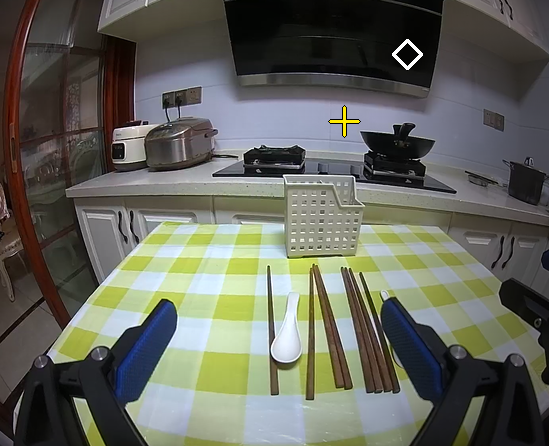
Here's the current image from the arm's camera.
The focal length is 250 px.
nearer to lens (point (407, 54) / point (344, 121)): point (407, 54)
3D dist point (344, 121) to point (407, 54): 18.4 inches
